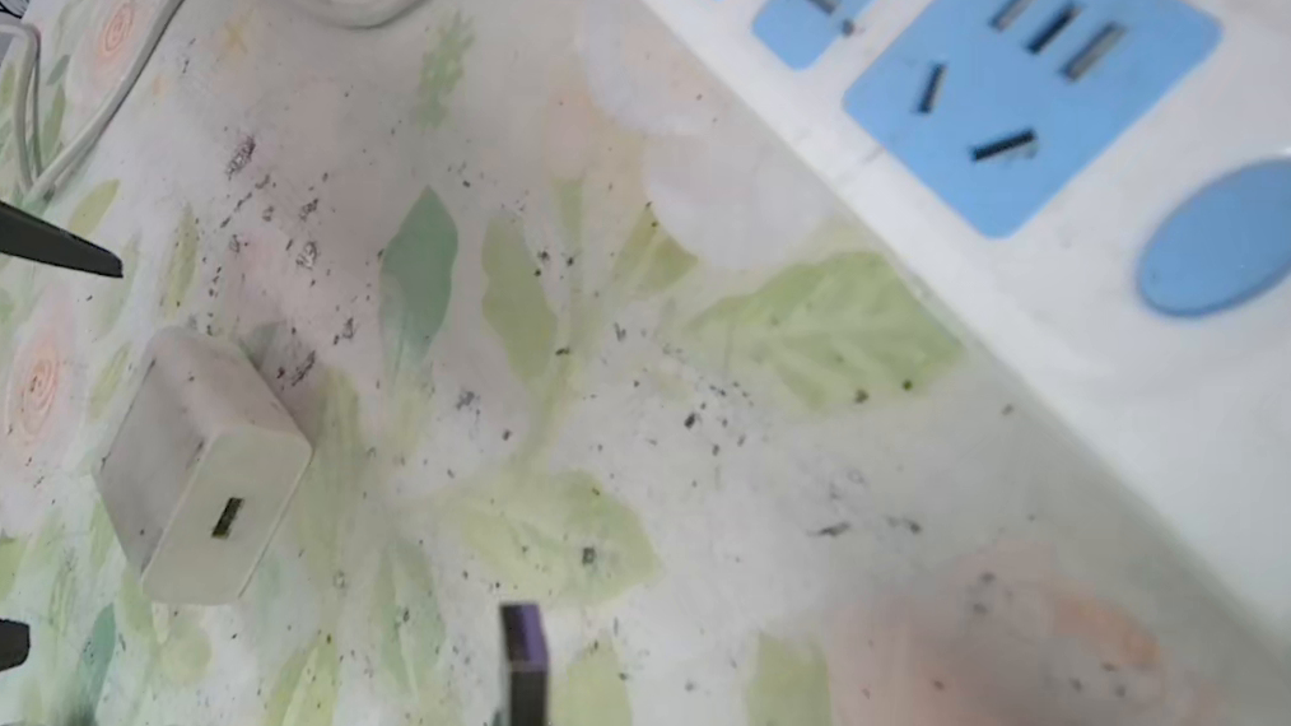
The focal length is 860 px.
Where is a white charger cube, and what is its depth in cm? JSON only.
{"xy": [205, 461], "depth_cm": 22.6}
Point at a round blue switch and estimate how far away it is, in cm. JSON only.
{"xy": [1240, 232], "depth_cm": 10.0}
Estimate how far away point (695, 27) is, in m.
0.16
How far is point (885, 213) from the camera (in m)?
0.13
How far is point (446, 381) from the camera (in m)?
0.22
